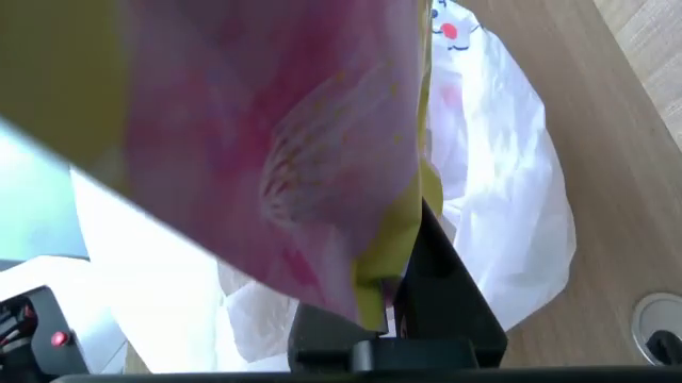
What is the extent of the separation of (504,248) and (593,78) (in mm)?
225

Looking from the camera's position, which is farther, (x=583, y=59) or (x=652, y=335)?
(x=583, y=59)

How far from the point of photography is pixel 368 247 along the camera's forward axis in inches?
3.15

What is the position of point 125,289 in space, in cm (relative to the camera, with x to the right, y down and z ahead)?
(-11.2, 5.2, 18.4)

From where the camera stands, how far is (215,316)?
0.19 m

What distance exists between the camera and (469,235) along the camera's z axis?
8.31 inches

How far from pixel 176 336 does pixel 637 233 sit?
1.092ft

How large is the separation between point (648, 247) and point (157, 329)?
343 mm

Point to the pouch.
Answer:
(266, 138)

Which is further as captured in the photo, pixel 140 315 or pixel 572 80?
pixel 572 80

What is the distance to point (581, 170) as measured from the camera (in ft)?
0.95

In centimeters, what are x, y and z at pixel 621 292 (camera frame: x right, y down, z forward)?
(21.0, 7.3, 25.2)

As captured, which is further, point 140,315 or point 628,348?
point 628,348

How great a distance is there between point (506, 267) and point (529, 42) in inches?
9.73

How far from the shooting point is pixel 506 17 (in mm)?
352

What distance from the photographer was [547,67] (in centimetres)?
33.2

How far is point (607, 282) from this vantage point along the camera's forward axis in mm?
255

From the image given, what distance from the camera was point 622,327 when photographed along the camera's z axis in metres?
0.24
